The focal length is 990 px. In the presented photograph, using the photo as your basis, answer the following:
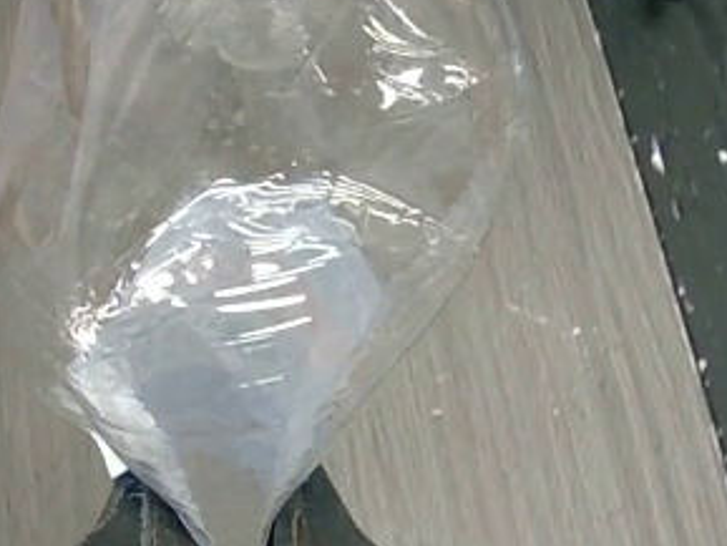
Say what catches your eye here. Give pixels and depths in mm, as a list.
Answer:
- labelled bottle (252, 119): 101 mm

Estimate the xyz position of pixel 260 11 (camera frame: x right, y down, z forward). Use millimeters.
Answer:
(-10, -26, 100)

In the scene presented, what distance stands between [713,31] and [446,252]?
0.386m

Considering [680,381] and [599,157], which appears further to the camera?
[599,157]

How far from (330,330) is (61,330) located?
27 mm

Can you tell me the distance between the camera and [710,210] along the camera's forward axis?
418 mm

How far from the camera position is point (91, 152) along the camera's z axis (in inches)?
3.84

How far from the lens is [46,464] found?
0.336 metres

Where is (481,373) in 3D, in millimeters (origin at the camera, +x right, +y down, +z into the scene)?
(43, 38, 374)

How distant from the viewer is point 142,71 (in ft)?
0.322

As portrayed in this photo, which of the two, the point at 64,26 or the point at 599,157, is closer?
the point at 64,26

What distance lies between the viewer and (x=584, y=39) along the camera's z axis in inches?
17.63

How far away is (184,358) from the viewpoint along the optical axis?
0.315 ft

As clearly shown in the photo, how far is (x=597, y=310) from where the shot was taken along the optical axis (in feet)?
1.285

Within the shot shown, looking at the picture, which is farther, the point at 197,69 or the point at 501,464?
the point at 501,464

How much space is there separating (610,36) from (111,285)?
0.391 metres

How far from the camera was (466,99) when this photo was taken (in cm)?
11.1

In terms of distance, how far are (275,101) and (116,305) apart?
26 millimetres
